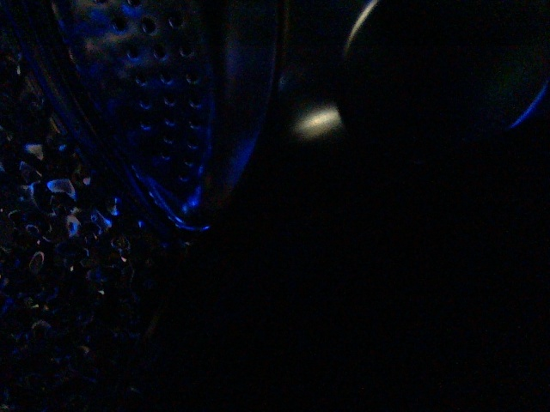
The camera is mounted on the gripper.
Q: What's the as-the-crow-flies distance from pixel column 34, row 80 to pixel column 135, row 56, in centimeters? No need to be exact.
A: Just about 7 centimeters.
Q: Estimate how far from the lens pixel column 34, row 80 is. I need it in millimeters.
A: The camera is 237 millimeters from pixel column 34, row 80.
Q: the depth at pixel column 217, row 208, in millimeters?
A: Estimated at 312 millimeters.
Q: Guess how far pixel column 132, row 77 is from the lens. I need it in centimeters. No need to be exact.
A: Pixel column 132, row 77 sits about 26 centimeters away.
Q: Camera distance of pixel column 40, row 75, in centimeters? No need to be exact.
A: It's roughly 24 centimeters from the lens.
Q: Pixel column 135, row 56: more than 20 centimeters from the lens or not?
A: Yep
